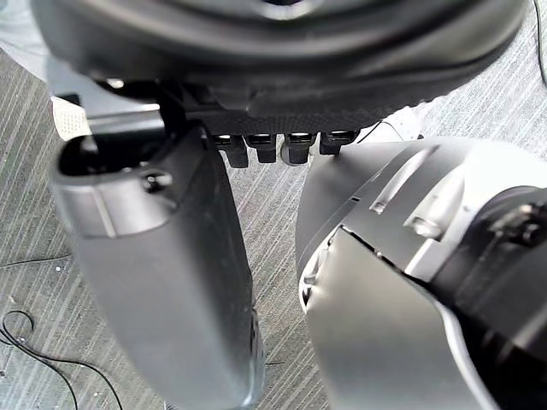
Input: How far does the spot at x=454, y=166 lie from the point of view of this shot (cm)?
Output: 7.6
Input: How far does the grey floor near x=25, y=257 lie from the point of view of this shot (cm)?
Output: 65.2
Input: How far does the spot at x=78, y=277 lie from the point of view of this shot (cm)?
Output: 65.5
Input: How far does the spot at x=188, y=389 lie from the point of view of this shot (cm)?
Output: 6.3
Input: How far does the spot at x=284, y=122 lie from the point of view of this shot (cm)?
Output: 8.0
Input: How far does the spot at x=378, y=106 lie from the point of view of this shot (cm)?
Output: 6.3
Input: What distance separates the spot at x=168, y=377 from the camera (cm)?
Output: 6.0
